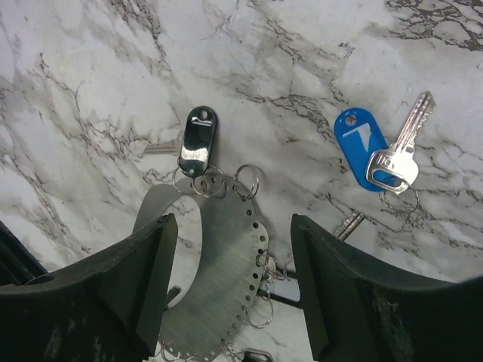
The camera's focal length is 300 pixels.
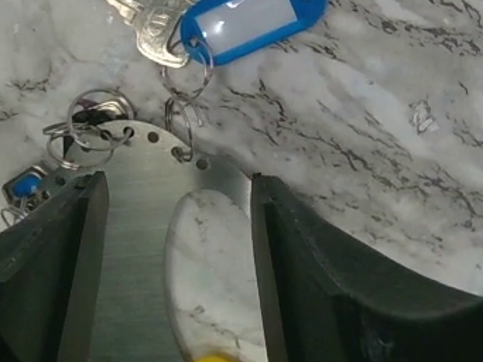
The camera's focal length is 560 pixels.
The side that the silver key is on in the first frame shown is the right.
